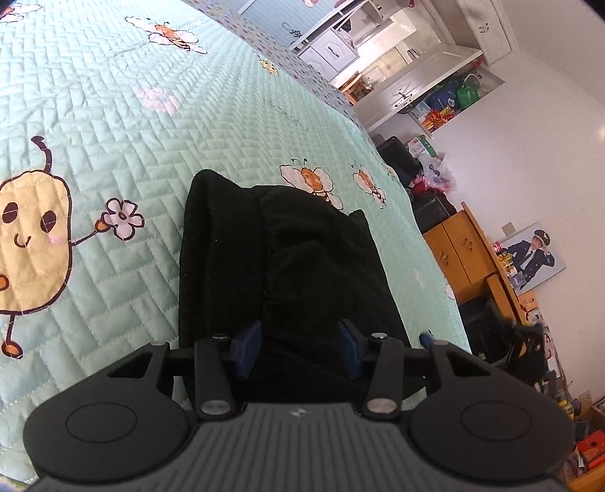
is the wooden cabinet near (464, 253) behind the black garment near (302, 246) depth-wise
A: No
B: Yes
B
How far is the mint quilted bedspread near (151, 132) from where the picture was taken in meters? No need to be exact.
0.2 m
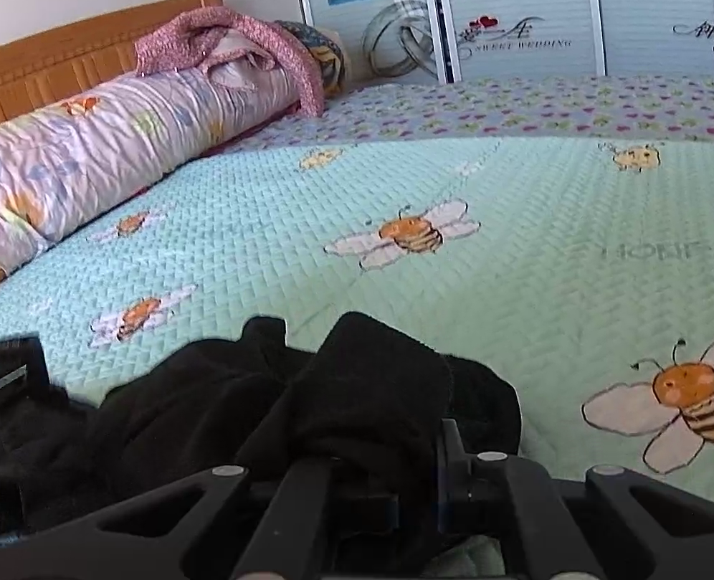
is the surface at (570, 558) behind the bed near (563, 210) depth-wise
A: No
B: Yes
A
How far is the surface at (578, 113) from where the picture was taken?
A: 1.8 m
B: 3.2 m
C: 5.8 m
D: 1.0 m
D
